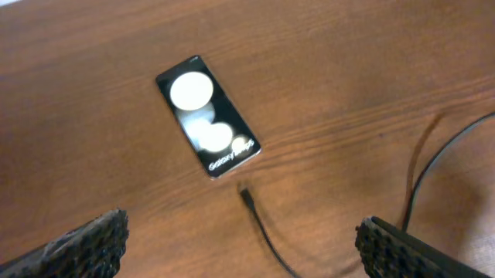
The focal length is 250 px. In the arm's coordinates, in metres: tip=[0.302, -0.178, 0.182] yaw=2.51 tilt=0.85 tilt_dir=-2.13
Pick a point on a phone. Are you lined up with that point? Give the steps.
Phone: pixel (224, 143)
Spot straight below the gripper: (260, 238)
Gap right in the picture: about -0.040 m
Gap up in the picture: about 0.106 m
Picture right, in the arm's axes = (cos(yaw), sin(yaw)) = (cos(2.51), sin(2.51)) = (-0.807, 0.590)
Picture up, in the arm's axes = (-sin(yaw), cos(yaw)) = (-0.590, -0.807)
Move = gap right * picture right + gap up * picture up = -0.040 * (-0.807, 0.590) + 0.106 * (-0.590, -0.807) = (-0.030, -0.109) m
Goal = tip + move = (0.302, -0.178) + (-0.030, -0.109) = (0.272, -0.287) m
Length of the move = sqrt((-0.030)^2 + (-0.109)^2) = 0.113 m
Lined up (within 0.02 m)? 0.113 >= 0.02, so no
